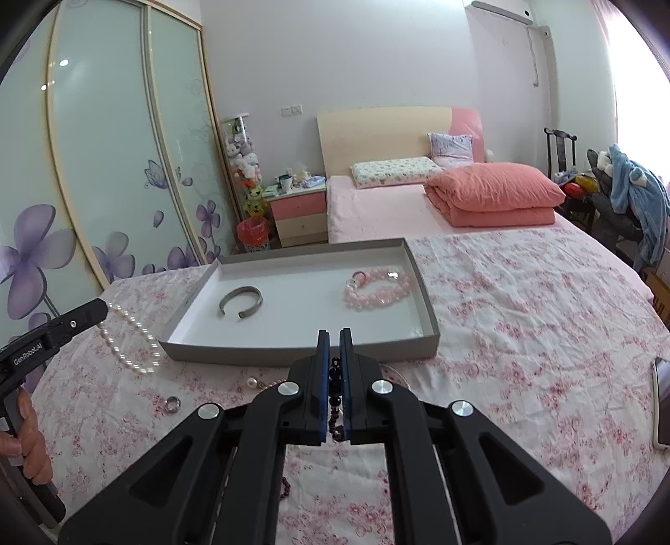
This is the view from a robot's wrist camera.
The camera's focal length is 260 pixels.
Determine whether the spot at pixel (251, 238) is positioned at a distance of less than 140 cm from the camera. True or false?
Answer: false
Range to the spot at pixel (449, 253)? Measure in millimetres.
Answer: That's 401 mm.
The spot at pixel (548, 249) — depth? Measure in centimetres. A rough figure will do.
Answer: Its depth is about 36 cm.
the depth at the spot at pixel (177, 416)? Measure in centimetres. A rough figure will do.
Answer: Somewhere near 21 cm.
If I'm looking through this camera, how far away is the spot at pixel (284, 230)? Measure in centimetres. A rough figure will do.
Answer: 209 cm, roughly.
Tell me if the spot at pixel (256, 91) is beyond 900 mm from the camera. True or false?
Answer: true
